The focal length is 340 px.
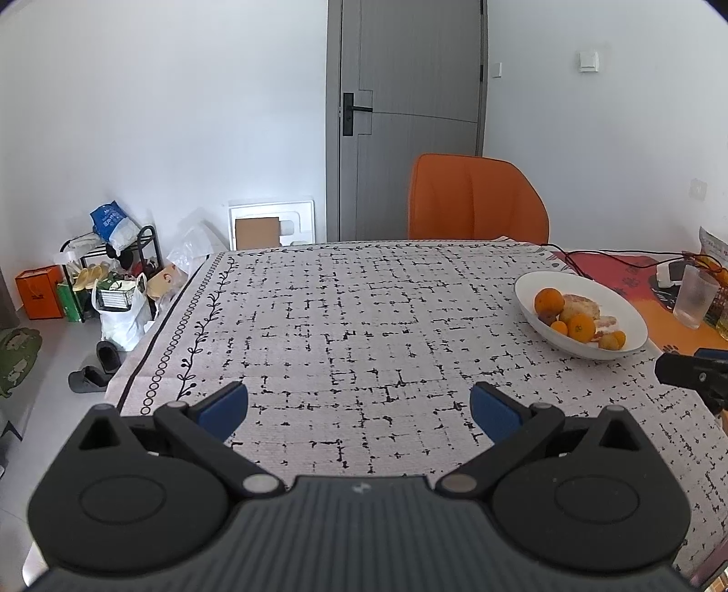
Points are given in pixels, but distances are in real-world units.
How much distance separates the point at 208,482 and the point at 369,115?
180.5cm

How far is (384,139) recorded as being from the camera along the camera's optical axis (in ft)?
5.34

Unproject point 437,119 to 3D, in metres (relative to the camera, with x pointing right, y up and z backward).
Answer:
(0.414, 0.998, -1.606)

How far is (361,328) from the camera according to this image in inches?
15.36

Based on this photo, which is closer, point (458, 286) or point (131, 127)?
point (458, 286)

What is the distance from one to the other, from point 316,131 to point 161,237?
105.0 cm

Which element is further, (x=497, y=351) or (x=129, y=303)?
(x=129, y=303)

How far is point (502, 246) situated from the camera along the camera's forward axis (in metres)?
0.65

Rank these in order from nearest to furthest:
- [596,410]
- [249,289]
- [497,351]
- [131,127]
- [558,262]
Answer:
1. [596,410]
2. [497,351]
3. [249,289]
4. [558,262]
5. [131,127]

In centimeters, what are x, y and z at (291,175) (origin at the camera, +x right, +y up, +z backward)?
(-36.3, 67.6, -166.0)

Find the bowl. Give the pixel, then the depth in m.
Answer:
(630, 314), 0.371 m

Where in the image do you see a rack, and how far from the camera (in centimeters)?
[144,241], 155.4 centimeters

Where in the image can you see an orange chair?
(476, 203)

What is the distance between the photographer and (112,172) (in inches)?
56.22

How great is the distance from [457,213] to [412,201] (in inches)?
6.23

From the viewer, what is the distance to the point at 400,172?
68.02 inches

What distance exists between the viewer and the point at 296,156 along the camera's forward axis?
1.62 m

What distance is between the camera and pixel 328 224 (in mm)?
1811

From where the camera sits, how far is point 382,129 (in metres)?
1.60

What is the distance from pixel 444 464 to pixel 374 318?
208 mm
